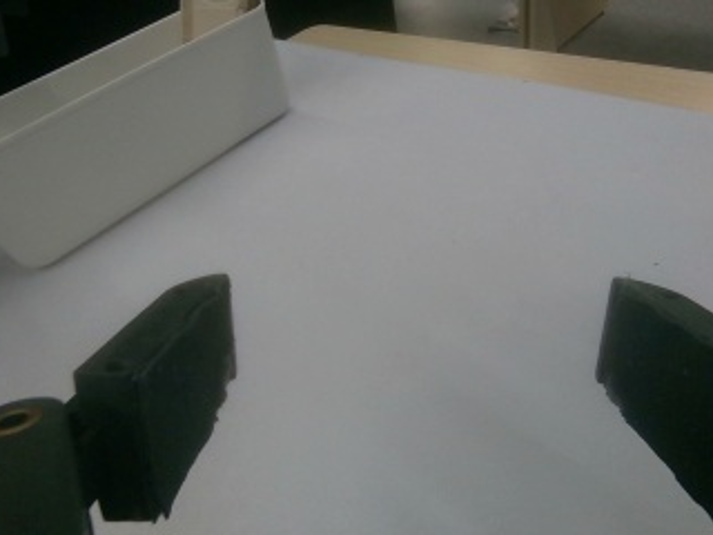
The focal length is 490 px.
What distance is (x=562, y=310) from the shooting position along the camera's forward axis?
0.238 metres

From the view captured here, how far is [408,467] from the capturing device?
0.668 ft

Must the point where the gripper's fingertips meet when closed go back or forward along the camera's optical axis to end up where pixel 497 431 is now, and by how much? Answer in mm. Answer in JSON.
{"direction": "forward", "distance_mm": 93}

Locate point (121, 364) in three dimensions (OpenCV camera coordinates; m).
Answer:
(-0.032, 0.013, 0.067)

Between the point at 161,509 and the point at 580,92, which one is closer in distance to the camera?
the point at 161,509

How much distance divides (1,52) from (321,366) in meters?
0.255

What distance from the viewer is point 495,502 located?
185 millimetres

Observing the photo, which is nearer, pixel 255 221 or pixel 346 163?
pixel 255 221

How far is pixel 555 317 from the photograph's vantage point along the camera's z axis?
9.29 inches

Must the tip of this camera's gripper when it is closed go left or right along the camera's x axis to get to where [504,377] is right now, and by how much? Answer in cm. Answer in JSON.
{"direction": "right", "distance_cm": 5.6}

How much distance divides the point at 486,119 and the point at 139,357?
35.7 cm

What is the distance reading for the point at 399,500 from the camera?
0.195 m

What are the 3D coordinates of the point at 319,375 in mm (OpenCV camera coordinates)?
(-19, 55, 246)

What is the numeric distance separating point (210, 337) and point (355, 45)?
0.595 m

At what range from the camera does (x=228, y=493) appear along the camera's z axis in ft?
0.703

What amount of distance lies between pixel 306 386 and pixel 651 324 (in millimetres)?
186

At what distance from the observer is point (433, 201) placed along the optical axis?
0.319m

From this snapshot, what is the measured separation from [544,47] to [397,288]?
187.8 centimetres

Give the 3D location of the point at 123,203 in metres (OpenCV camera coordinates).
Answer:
(-0.183, -0.050, 0.386)

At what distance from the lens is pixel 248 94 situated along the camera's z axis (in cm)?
42.0

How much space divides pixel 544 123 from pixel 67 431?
14.32 inches

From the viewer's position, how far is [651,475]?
178mm

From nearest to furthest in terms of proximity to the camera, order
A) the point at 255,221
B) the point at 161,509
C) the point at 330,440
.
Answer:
1. the point at 161,509
2. the point at 330,440
3. the point at 255,221

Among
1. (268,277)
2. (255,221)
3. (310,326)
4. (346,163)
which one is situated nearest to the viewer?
(310,326)

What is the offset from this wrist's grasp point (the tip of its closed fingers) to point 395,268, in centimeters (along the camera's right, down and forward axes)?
(1.1, -0.6, 17.3)

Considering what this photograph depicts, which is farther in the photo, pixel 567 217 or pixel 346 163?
pixel 346 163

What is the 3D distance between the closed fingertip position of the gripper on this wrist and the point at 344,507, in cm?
12.7
